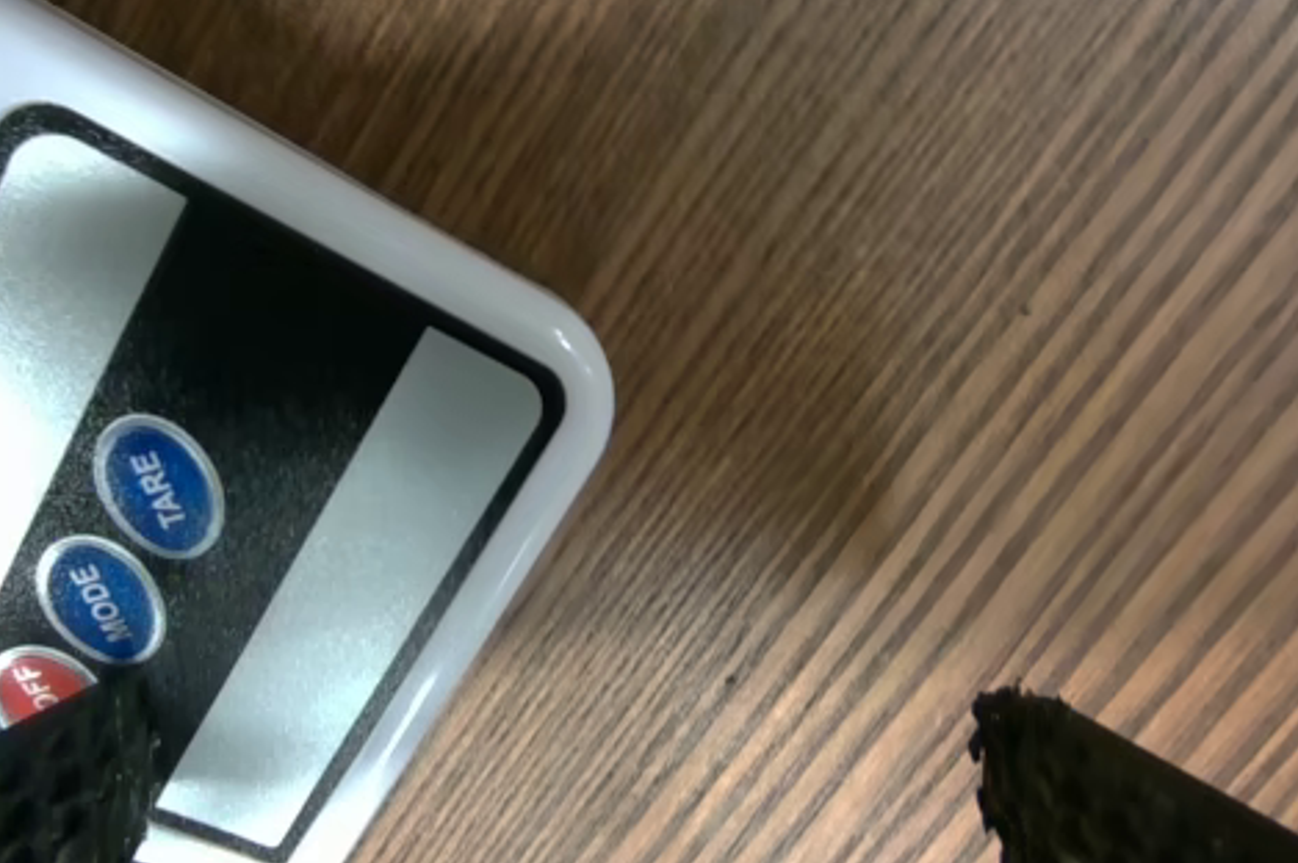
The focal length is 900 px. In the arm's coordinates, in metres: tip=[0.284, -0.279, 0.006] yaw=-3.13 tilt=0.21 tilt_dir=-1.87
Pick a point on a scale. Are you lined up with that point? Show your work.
Scale: pixel (145, 416)
Going straight down, the gripper lands at: (569, 637)
Offset right in the image ≈ -0.042 m
Offset up in the image ≈ 0.035 m
Image right, in the arm's axes = (cos(yaw), sin(yaw)) = (cos(-3.13), sin(-3.13)) = (-1.000, -0.012)
Image up, in the arm's axes = (-sin(yaw), cos(yaw)) = (0.012, -1.000)
Move = offset right × image right + offset up × image up = -0.042 × (-1.000, -0.012) + 0.035 × (0.012, -1.000) = (0.042, -0.034) m
Goal = tip + move = (0.284, -0.279) + (0.042, -0.034) = (0.326, -0.313) m
Distance to move = √(0.042² + (-0.034)²) = 0.054 m
Lined up (within 0.02 m)? 0.054 ≥ 0.02, so no
